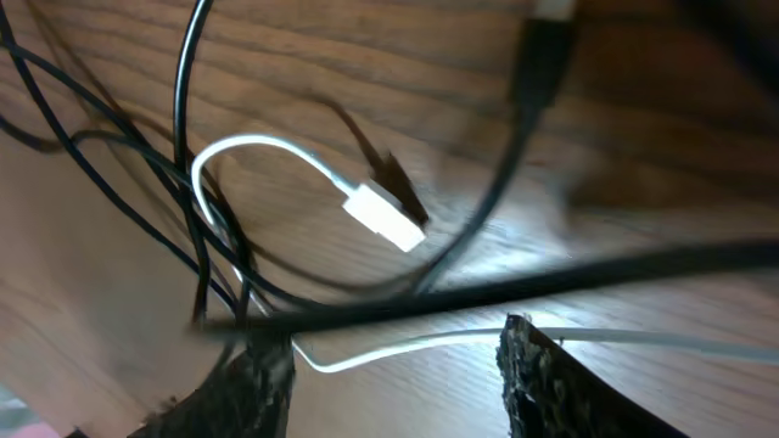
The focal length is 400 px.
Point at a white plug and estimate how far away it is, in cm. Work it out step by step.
Pixel: (371, 205)
Edges: (353, 191), (420, 241)
Size in the image = √((420 - 353)² + (241 - 191)²) = 84 px
Real size ≈ 2.8 cm
Distance from the camera = focal length × real size / size in the image = 400 × 2.8 / 84 = 13.3 cm
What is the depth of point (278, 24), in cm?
13.5
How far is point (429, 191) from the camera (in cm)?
12.9
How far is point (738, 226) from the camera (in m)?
0.09
